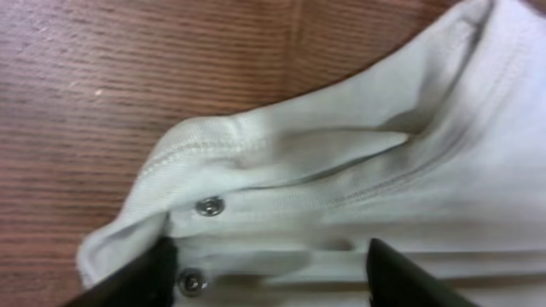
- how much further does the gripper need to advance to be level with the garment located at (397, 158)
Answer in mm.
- 26 millimetres
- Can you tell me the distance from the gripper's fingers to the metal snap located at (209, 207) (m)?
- 0.027 metres
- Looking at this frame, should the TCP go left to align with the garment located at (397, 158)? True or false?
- false
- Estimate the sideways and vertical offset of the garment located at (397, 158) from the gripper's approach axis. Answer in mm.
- right: 48 millimetres, up: 24 millimetres
